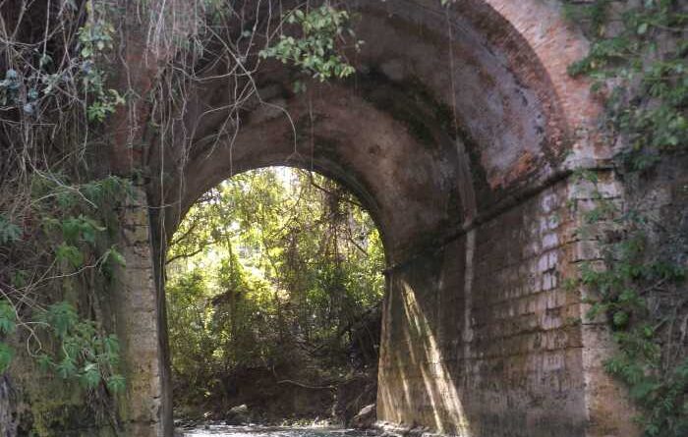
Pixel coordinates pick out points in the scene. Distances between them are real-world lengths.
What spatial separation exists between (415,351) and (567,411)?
4813 mm

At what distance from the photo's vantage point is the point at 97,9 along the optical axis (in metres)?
5.71

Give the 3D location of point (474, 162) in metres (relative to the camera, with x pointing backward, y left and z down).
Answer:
(-8.95, -1.53, -0.66)

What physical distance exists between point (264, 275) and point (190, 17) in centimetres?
1284

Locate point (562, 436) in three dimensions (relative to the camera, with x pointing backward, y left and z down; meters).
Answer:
(-6.67, -1.91, 1.91)

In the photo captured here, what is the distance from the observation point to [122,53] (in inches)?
258

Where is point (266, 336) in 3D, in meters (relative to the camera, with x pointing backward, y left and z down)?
(-18.03, 1.83, 2.79)

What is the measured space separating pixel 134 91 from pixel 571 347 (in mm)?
4295

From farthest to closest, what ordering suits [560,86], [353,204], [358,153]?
[353,204] > [358,153] > [560,86]

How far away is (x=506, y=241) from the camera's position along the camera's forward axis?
815 centimetres

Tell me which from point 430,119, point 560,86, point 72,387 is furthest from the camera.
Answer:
point 430,119

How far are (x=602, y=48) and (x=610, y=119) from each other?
61 centimetres

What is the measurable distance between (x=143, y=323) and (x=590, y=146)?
4.22 meters

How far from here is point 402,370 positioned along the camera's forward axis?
1189 centimetres

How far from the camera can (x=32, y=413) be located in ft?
18.0

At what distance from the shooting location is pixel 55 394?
565 cm

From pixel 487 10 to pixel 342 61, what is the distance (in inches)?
91.4

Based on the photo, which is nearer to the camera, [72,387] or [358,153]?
[72,387]

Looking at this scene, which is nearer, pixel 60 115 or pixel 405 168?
pixel 60 115

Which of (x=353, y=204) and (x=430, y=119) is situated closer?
(x=430, y=119)

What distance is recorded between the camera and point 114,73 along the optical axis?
6.36 meters

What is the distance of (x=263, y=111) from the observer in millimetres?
9883

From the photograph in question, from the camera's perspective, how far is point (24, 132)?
5.71 m
